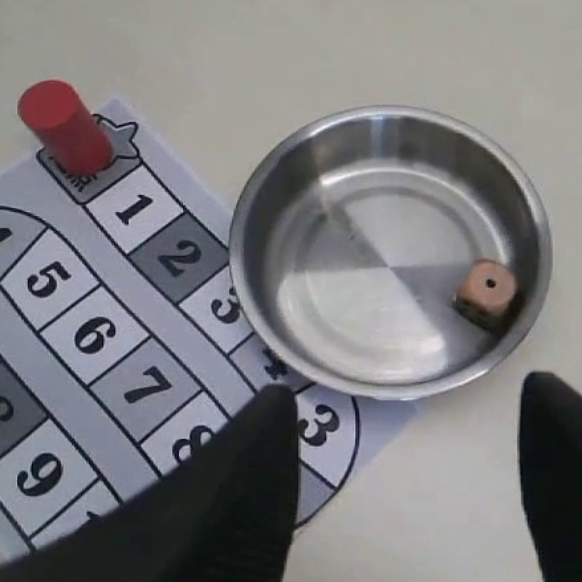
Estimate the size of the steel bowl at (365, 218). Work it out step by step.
Actual span ≈ 18.3 cm
Edge pixels: (230, 252), (550, 252)
Apparent span = 550 - 230 = 320 px
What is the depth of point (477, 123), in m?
0.45
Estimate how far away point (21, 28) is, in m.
0.47
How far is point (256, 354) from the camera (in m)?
0.39
